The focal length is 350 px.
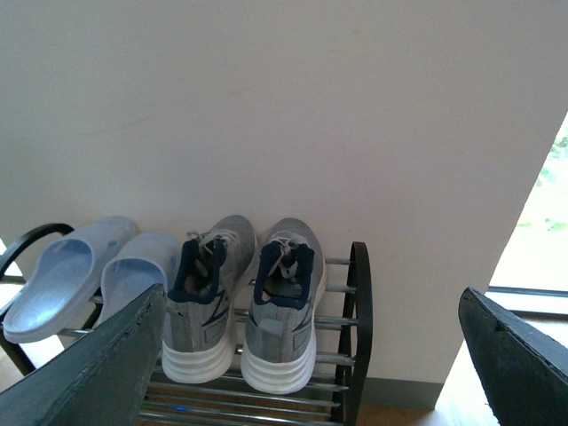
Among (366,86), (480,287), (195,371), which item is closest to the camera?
(195,371)

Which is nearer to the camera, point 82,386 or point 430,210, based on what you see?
point 82,386

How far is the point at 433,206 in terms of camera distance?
0.565m

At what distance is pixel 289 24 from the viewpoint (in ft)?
1.497

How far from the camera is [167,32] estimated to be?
474mm

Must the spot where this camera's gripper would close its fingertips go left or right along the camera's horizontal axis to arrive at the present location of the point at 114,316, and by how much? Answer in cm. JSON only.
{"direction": "left", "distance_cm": 4.8}

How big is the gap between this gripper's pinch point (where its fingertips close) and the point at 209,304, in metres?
0.299

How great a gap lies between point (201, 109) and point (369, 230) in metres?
0.330

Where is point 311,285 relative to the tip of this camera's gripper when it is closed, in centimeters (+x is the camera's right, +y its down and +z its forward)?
(2.3, 5.4, 29.9)

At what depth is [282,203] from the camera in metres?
0.587

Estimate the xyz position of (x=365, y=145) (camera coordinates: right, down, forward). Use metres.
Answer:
(0.121, -0.108, 0.528)

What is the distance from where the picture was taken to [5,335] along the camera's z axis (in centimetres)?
42.7

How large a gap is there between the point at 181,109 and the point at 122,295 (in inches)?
11.12

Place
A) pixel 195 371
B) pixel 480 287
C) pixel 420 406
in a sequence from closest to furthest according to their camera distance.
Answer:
pixel 195 371 < pixel 480 287 < pixel 420 406

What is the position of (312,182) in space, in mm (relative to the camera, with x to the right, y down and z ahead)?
(46, -56, 565)

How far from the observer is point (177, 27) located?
0.470 metres

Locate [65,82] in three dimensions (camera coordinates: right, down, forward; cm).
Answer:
(-32.4, -20.0, 51.7)

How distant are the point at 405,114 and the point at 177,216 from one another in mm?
405

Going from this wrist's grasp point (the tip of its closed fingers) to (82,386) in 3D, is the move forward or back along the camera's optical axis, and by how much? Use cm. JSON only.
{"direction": "back", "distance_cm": 3.6}

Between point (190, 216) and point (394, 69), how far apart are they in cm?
39.7

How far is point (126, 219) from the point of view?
623 mm

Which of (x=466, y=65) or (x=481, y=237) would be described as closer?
(x=466, y=65)

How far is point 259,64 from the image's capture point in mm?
484

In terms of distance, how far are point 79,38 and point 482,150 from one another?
23.41 inches

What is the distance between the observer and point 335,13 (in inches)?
17.53

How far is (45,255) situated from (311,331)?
409 millimetres

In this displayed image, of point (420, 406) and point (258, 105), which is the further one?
point (420, 406)
